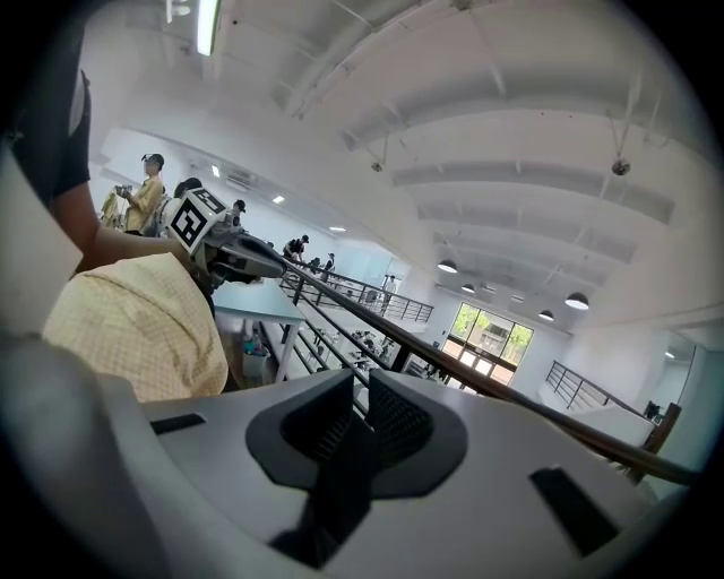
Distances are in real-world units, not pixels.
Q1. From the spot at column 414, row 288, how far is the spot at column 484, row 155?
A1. 502 cm

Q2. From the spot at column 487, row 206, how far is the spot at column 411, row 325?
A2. 471 cm

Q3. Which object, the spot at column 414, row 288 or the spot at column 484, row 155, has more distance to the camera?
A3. The spot at column 414, row 288

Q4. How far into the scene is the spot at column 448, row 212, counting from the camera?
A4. 432 cm

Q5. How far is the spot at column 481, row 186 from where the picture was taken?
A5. 276 cm

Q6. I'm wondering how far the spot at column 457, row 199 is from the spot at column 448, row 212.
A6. 71 cm

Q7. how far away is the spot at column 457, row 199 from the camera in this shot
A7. 361 cm

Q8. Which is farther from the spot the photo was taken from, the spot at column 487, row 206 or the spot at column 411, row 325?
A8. The spot at column 411, row 325

